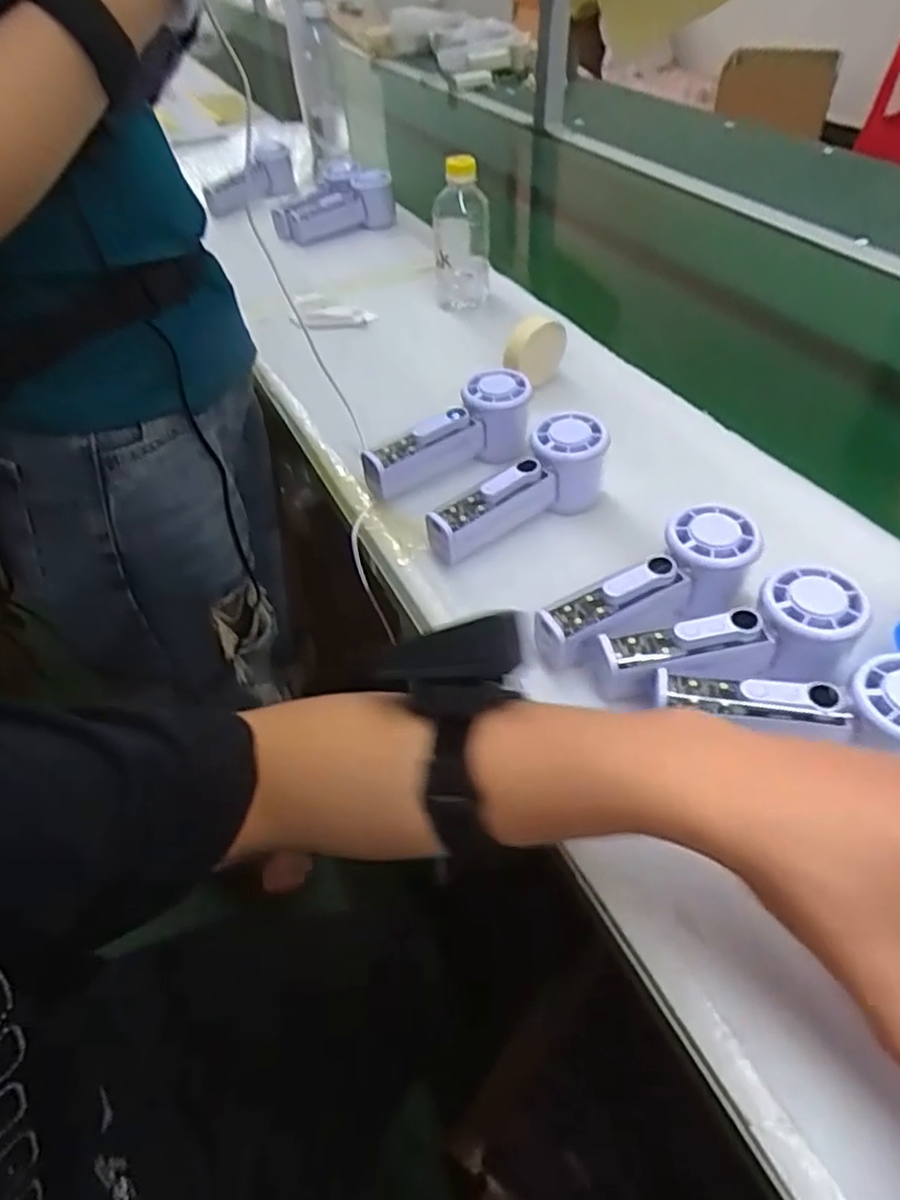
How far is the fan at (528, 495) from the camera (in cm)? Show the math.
Endpoints: (440, 564), (607, 429)
Physical size ≈ 15.9 cm
Size in pixels = √((607 - 440)² + (564 - 429)²) = 215 px
Focal length ≈ 710 px
Depth = focal length · physical size / size in pixels = 710 · 15.9 / 215 = 52.5 cm
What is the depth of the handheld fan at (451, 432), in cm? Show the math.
Endpoints: (362, 461), (529, 404)
Physical size ≈ 14.4 cm
Size in pixels = √((529 - 362)² + (461 - 404)²) = 176 px
Depth = focal length · physical size / size in pixels = 710 · 14.4 / 176 = 58.1 cm
